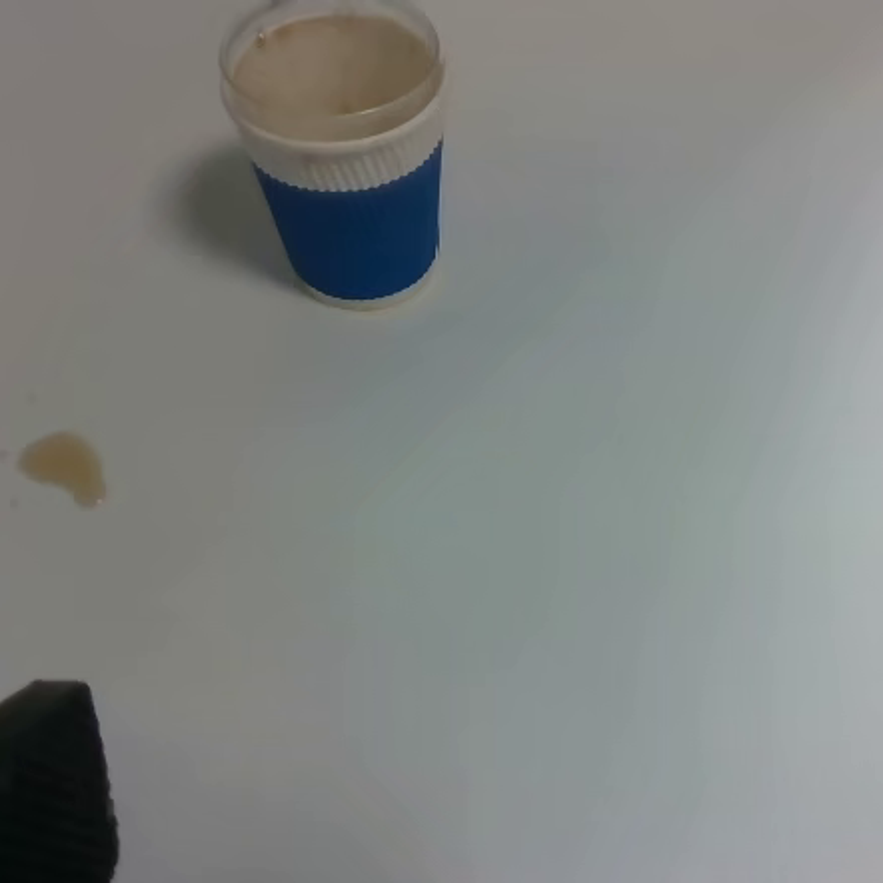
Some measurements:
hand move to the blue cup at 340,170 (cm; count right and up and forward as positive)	-8.3, 1.8, 31.2
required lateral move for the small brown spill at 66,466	left
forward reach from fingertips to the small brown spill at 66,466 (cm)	28.4
